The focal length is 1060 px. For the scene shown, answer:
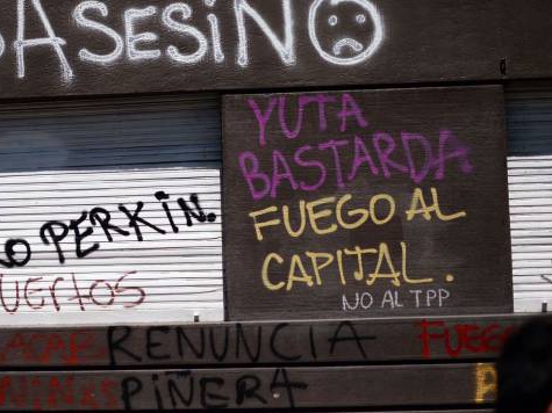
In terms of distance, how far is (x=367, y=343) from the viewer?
703cm

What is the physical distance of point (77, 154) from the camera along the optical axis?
7.42 m

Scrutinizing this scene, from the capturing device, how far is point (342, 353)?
7025 mm

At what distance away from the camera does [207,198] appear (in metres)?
7.37

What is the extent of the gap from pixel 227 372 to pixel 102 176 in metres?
1.64

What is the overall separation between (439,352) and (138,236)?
2.21 meters

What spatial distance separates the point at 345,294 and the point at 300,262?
0.37m

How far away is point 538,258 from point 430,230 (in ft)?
2.62

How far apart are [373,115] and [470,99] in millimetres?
654

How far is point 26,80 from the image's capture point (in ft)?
24.1

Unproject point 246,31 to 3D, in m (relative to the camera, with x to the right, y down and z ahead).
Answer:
(-0.20, -1.19, 7.29)

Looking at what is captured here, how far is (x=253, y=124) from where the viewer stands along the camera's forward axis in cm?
727

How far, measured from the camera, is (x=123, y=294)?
7.36m

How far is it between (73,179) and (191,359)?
1.53 m

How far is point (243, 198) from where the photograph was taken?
7242 mm

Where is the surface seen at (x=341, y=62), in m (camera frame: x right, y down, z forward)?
(0.44, -0.98, 7.27)

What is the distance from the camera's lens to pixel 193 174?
740cm

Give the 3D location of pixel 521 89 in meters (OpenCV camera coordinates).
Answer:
(1.68, -0.80, 7.39)
